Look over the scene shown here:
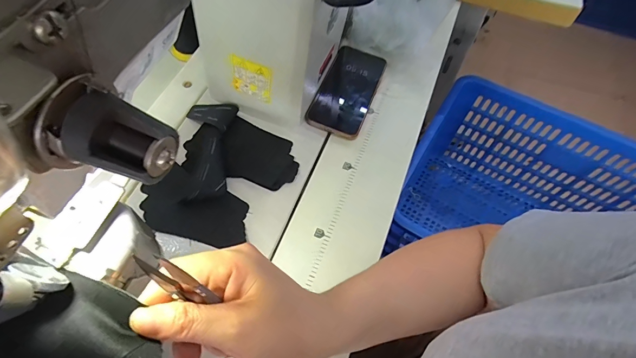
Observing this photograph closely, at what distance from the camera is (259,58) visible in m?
0.379

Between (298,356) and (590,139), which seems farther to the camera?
(590,139)

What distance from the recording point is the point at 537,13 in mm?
639

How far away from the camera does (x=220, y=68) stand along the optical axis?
0.421m

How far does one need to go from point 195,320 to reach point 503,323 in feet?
0.634

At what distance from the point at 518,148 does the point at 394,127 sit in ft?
1.714

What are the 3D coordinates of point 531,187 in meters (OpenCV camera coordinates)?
(0.568, 0.024, 0.939)

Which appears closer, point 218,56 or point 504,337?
point 504,337

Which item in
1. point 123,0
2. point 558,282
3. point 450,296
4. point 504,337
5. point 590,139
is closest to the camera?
point 123,0

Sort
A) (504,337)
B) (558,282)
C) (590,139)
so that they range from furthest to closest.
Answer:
(590,139) → (558,282) → (504,337)

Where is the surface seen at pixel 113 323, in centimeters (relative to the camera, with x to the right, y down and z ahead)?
(-11.3, 8.0, 19.5)

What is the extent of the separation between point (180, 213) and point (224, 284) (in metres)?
0.205

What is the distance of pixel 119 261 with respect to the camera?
0.211m

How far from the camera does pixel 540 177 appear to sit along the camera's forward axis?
0.890 metres

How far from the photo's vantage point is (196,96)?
47.2 cm

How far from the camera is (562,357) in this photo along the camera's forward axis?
18.6 centimetres

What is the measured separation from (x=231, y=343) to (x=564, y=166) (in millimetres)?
897

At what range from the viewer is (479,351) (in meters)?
0.221

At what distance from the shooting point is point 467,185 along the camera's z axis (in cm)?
99.4

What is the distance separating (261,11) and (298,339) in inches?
11.00

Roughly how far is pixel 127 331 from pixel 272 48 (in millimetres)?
279

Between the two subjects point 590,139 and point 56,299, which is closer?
point 56,299

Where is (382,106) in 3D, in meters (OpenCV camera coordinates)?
(0.093, -0.106, 0.512)
